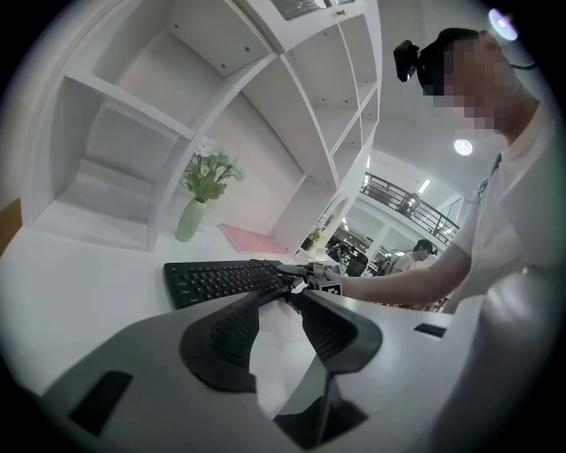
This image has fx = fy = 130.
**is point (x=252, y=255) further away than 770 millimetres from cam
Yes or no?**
no

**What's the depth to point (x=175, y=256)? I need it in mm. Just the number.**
266

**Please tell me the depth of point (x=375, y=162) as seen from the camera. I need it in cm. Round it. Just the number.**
380

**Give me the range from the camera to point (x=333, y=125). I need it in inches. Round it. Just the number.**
19

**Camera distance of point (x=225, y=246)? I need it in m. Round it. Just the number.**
0.46

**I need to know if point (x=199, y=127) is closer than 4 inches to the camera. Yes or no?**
no

